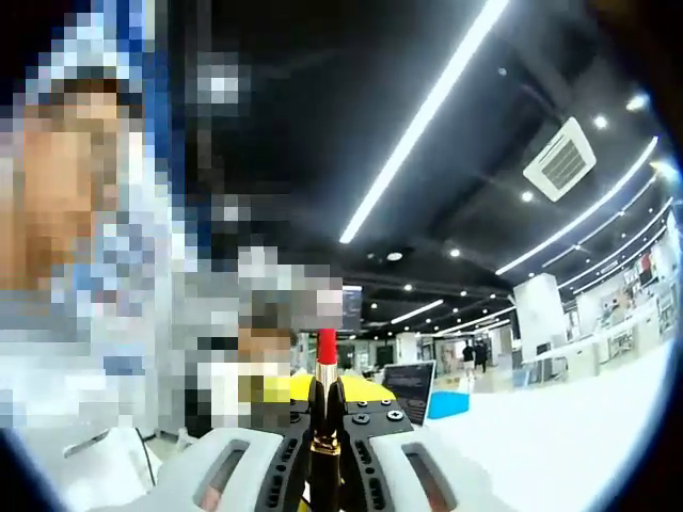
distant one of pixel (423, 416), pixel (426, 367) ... pixel (426, 367)
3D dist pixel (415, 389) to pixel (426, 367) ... 0.098 m
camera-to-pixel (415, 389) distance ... 0.725 m
